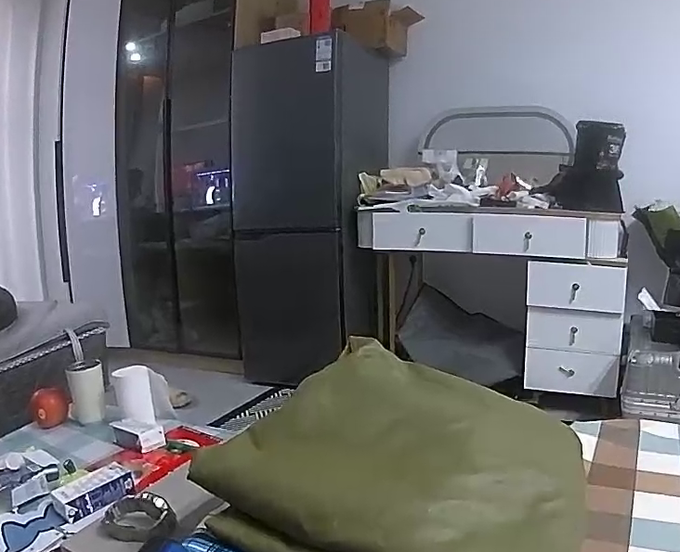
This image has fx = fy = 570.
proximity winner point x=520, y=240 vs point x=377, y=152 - point x=520, y=240
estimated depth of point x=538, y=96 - 6.7 ft
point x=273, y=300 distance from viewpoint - 6.8 ft
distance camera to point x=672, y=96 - 6.0 ft
